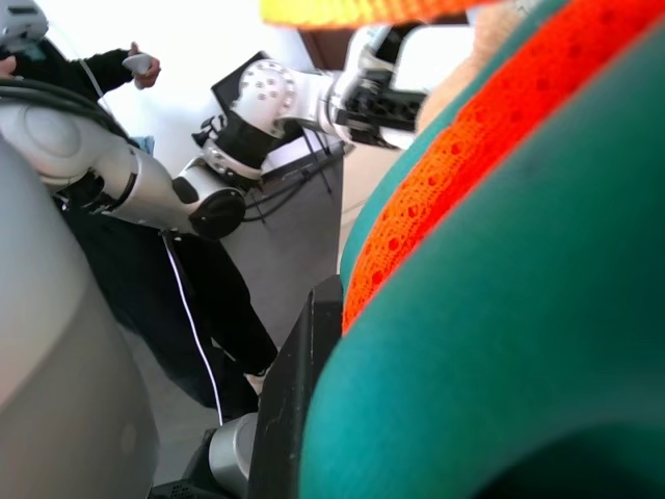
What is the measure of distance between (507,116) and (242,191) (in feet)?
1.220

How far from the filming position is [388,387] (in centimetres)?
5.1

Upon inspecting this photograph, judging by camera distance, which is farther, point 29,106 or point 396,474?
point 29,106

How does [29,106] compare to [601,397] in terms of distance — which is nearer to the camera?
[601,397]

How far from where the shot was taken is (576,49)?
0.202 ft

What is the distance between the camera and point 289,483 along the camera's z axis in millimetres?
65

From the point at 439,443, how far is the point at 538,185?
32mm

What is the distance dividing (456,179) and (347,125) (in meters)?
0.277

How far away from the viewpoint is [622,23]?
61 mm

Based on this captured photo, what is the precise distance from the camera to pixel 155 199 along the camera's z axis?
14.21 inches

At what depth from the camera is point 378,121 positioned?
0.298 m

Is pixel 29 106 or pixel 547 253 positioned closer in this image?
pixel 547 253

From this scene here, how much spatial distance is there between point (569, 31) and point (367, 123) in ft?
0.830

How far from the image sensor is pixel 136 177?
340mm

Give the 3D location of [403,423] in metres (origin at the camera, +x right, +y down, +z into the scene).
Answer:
(0.009, 0.021, 0.049)

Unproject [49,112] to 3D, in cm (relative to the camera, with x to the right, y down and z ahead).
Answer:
(-18.7, -9.2, 27.3)

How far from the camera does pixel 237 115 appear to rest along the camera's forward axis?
0.379m
